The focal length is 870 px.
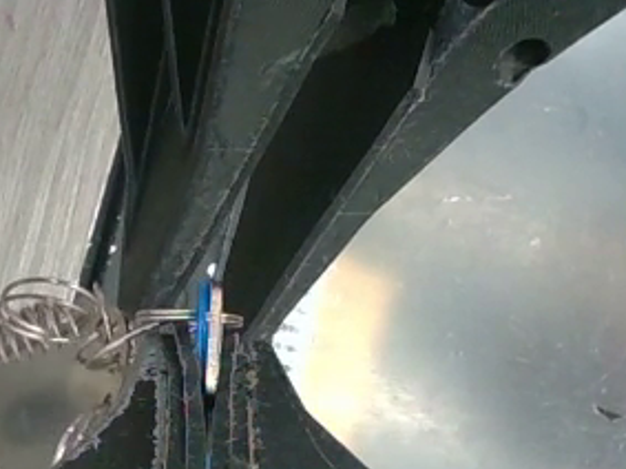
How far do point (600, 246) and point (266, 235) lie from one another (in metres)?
0.501

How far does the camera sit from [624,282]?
2.079 feet

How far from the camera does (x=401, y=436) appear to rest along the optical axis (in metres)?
0.524

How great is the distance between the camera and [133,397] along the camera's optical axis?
104 mm

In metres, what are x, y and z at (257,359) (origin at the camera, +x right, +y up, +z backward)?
(-0.008, -0.018, -0.122)

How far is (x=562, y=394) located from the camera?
1.956ft

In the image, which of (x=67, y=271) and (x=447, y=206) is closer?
(x=67, y=271)

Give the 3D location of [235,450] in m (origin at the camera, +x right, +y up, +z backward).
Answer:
(-0.008, -0.022, -0.088)

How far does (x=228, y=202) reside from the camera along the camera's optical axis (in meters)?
0.150

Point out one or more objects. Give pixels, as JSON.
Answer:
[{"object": "keyring", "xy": [60, 310]}]

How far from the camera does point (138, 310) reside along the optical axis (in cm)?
16.0

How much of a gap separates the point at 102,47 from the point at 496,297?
0.293 m

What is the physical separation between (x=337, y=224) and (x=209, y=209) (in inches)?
0.95

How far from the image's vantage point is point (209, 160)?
0.471 ft

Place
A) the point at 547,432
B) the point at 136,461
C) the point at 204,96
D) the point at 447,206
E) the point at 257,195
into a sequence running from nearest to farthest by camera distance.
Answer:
the point at 136,461 < the point at 204,96 < the point at 257,195 < the point at 447,206 < the point at 547,432

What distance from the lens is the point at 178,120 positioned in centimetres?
15.4

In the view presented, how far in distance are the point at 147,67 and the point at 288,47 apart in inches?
1.82
